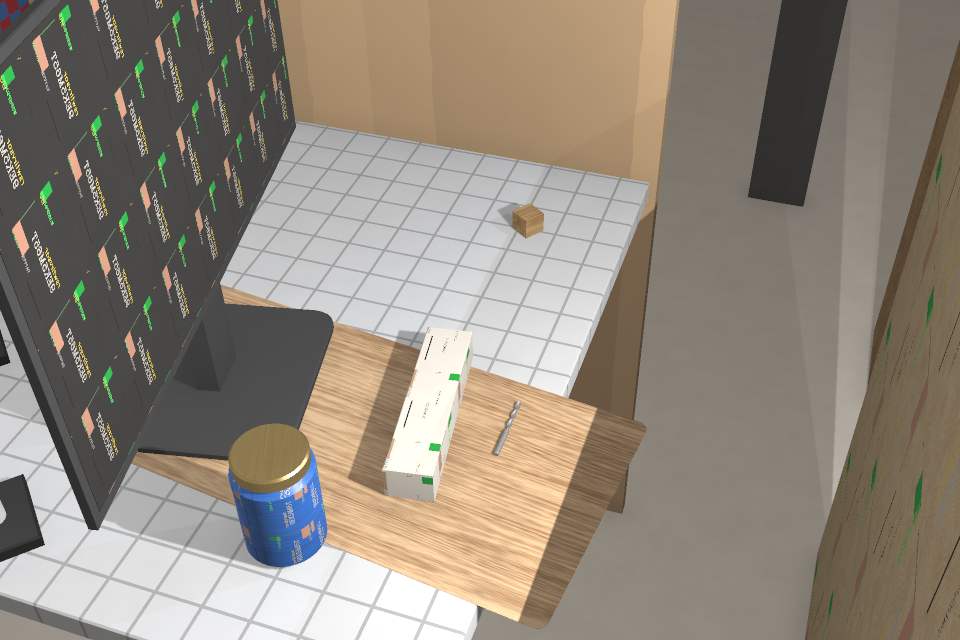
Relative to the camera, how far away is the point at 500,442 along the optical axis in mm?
1066

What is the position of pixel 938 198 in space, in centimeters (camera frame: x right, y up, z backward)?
(49.1, 13.0, -117.7)

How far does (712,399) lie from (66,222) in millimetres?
1484

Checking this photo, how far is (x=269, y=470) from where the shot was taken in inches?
35.43

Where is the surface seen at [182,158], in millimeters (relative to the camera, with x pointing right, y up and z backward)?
(-257, 140, -950)

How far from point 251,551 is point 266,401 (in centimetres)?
18.9

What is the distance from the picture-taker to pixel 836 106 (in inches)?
111.00

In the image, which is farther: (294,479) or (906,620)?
(294,479)

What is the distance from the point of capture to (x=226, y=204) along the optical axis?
1.067 metres

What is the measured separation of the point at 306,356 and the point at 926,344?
61.3cm

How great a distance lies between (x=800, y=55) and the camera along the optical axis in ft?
7.427

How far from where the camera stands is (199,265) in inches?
39.71

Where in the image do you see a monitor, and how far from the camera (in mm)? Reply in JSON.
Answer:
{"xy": [145, 229], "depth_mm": 886}

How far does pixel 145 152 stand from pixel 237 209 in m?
0.228

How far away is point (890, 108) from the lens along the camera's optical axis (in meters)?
2.807

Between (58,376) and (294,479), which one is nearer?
(58,376)

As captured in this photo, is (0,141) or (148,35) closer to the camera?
(0,141)

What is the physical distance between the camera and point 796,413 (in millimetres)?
2008
